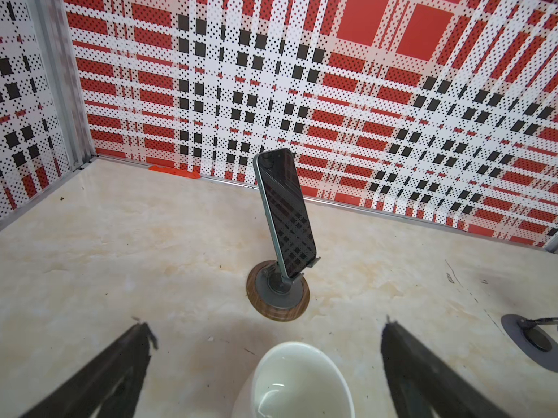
Question: How far ahead of the fingertips, along the approach axis, is the dark phone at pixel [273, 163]?
Answer: 219 millimetres.

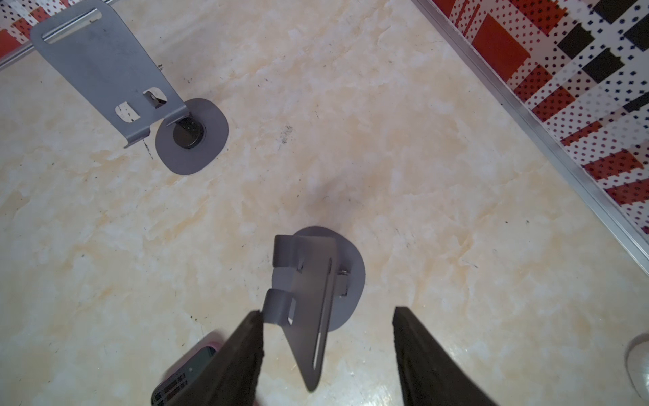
Question: How far ahead of the fingertips, along the approach axis, is the grey stand at pixel [93, 49]?
Answer: 130 millimetres.

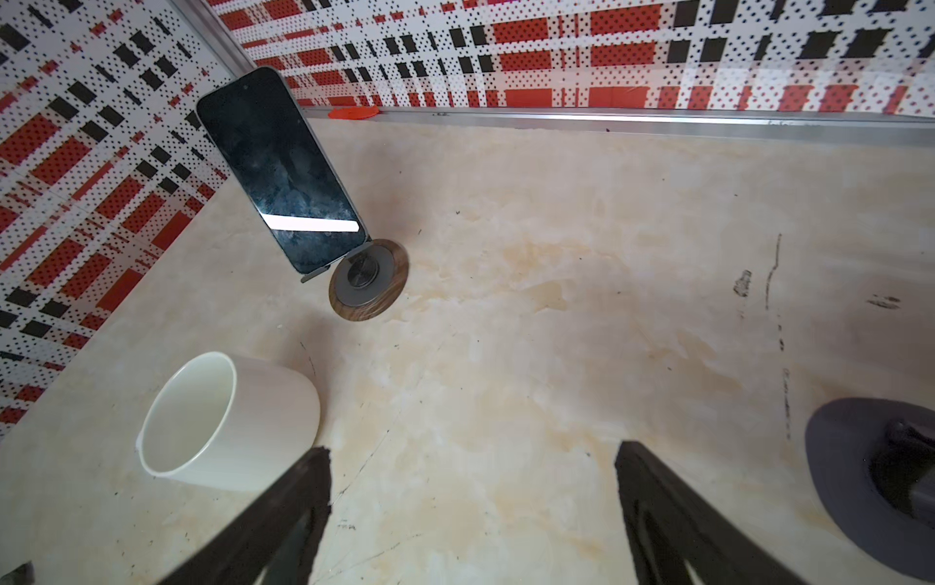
Question: How far ahead of the fingertips, along the approach axis, is the phone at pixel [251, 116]?
Answer: 226 millimetres.

